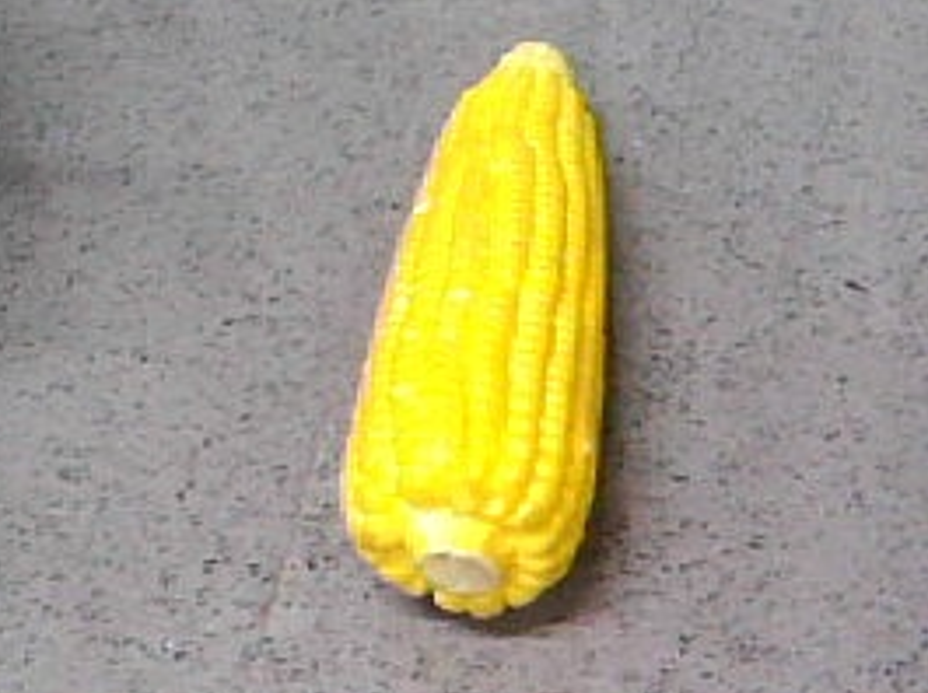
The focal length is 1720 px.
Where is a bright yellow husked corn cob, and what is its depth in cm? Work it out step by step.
Location: (467, 484)
Opposite edges: (383, 301), (605, 351)
Apparent size = sqrt((605 - 383)^2 + (351 - 301)^2) = 228 px
Physical size ≈ 4.9 cm
Depth = focal length * physical size / apparent size = 1720 * 4.9 / 228 = 37.0 cm
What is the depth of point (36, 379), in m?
0.420
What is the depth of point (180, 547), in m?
0.383
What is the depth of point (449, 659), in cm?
35.9
